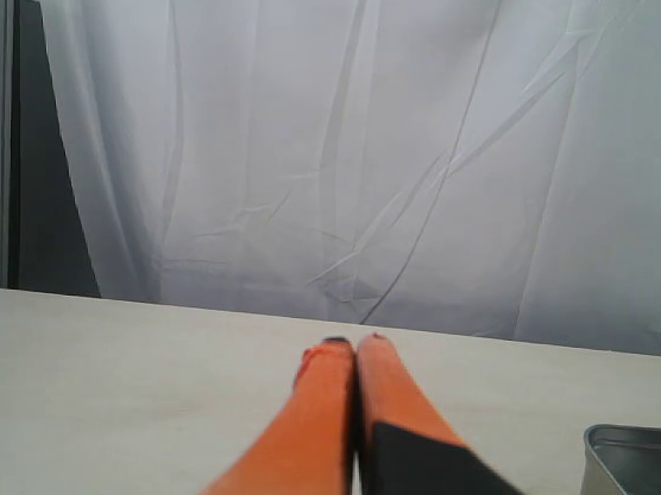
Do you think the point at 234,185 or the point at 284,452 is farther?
the point at 234,185

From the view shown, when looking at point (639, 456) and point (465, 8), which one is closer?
point (639, 456)

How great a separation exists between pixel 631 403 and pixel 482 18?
47.9 cm

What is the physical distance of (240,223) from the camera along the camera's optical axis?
2.526ft

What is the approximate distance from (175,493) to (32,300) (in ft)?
1.14

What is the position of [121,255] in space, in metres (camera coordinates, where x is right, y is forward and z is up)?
(-0.282, 0.806, -0.011)

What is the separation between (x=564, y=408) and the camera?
2.037 feet

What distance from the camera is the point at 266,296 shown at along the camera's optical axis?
80.2cm

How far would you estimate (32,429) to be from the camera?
18.36 inches

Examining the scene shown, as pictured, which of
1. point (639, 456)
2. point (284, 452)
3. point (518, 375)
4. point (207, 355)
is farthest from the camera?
point (518, 375)

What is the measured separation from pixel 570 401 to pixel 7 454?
0.53 metres

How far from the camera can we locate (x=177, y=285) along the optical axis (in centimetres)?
79.3

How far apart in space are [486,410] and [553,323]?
0.989 ft

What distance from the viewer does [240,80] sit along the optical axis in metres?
0.71

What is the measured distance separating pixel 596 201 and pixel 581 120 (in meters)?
0.11

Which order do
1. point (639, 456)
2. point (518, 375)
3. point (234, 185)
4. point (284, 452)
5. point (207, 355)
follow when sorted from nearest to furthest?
point (284, 452), point (639, 456), point (207, 355), point (518, 375), point (234, 185)

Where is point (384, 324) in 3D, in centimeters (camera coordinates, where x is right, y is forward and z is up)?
(7.6, 82.6, -10.9)

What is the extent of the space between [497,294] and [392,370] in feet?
2.48

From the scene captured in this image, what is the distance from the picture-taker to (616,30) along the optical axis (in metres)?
0.71

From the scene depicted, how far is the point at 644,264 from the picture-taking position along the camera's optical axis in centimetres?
81.9

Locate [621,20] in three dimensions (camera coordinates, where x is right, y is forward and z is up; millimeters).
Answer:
(358, 709, 280)

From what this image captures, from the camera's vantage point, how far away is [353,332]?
717mm

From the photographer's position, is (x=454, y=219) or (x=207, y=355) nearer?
(x=207, y=355)
